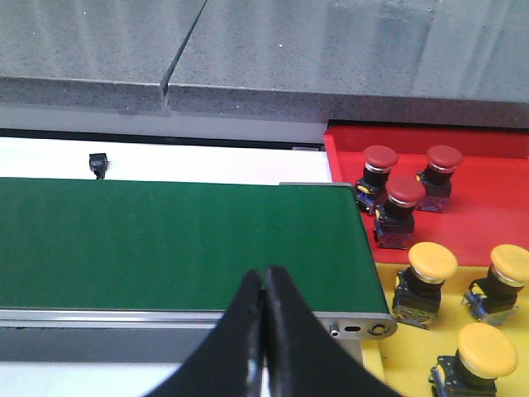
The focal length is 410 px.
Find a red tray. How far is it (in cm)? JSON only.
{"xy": [485, 215], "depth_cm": 49.2}
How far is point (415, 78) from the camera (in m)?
0.576
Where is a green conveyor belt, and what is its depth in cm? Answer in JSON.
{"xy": [87, 244], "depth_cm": 34.1}
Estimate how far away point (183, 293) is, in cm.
30.7
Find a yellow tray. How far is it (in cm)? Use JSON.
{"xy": [401, 359], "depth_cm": 34.6}
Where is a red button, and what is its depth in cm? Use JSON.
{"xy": [383, 157], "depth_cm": 44.6}
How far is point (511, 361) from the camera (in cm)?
26.5
